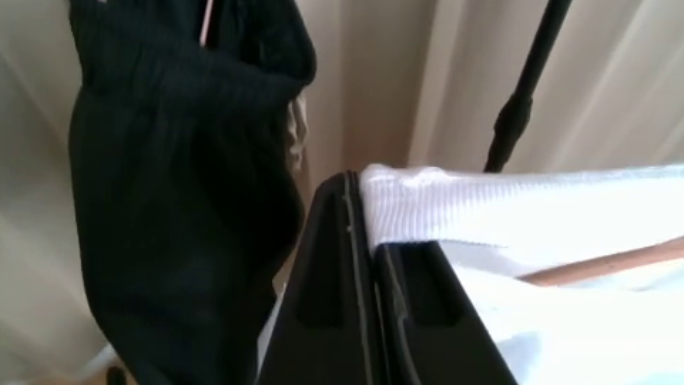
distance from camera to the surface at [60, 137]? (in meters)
0.611 meters or so.

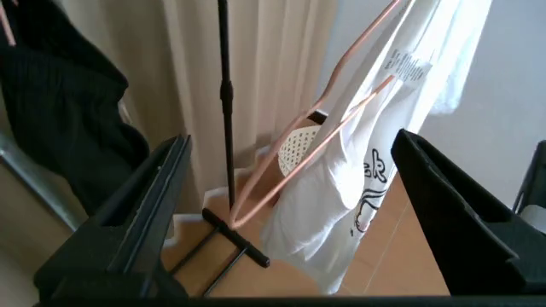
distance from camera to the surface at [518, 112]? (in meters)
1.105 meters or so.

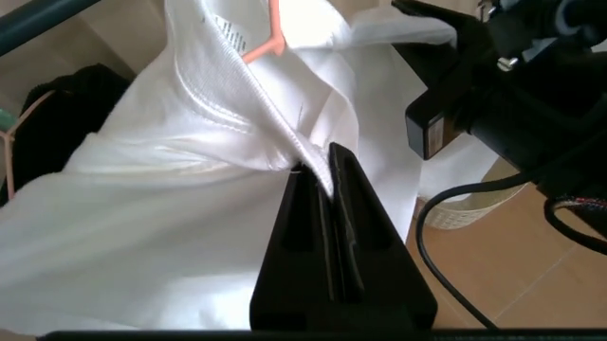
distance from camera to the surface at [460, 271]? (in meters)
1.170 meters or so.

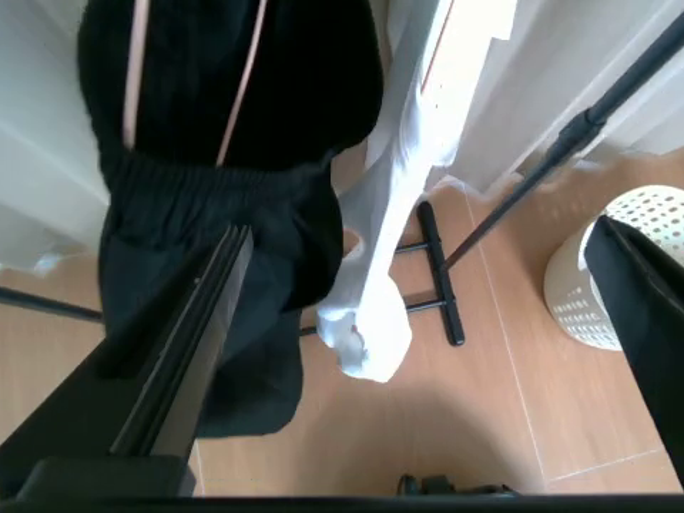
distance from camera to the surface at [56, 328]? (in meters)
1.294 meters or so.

